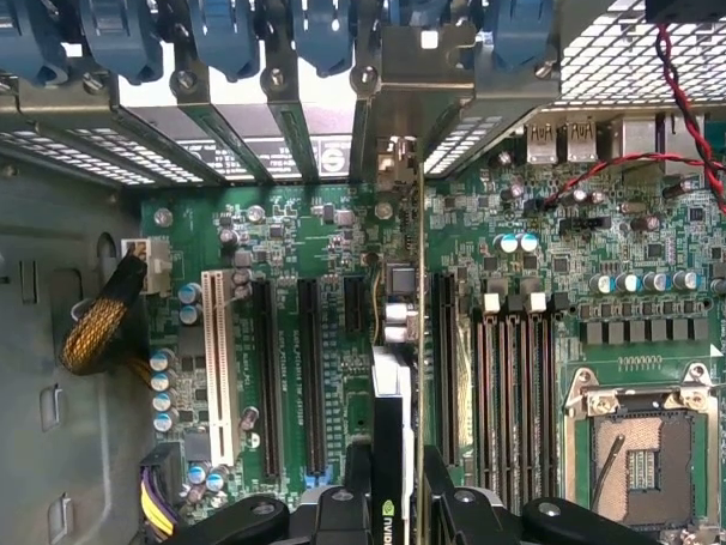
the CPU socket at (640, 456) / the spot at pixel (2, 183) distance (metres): 0.280
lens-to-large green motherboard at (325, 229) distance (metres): 0.218
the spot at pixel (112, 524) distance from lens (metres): 0.188
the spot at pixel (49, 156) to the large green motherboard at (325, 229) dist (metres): 0.110
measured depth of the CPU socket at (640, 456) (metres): 0.225
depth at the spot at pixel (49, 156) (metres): 0.142
